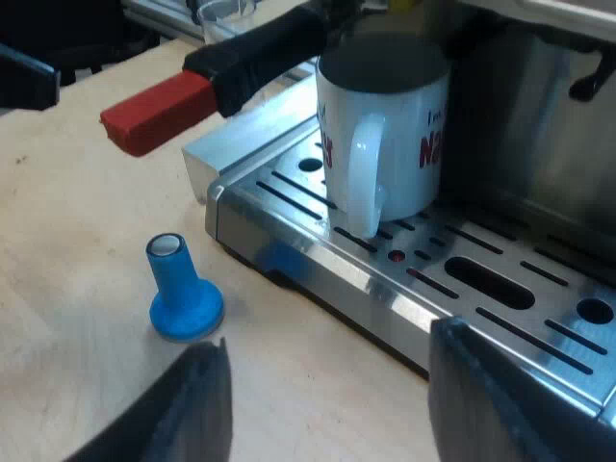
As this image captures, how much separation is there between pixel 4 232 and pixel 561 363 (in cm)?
44.1

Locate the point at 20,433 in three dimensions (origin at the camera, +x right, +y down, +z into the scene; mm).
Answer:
(-180, 117, 359)

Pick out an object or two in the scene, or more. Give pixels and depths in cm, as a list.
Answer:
- espresso machine (519, 125): 36.0 cm
- blue tamper (184, 297): 38.9 cm

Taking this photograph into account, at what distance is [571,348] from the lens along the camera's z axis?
1.003 feet

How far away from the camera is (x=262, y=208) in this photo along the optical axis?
0.411 metres

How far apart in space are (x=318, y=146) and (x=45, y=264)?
234 mm

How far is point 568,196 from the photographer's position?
0.364 metres

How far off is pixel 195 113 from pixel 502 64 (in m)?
0.186

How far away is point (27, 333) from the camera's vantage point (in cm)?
41.7

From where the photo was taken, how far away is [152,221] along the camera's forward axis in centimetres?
49.6

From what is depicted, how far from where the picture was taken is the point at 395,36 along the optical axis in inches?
13.65

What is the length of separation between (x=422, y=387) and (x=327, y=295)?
0.269 feet

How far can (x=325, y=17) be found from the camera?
0.296 meters

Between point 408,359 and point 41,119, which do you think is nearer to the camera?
point 408,359

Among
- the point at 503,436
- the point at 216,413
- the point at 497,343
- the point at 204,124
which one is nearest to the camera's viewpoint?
the point at 503,436

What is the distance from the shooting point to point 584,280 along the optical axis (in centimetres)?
33.9

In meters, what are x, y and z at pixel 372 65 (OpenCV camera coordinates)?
(0.033, -0.105, 0.351)

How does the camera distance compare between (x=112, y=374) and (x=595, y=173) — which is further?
(x=112, y=374)
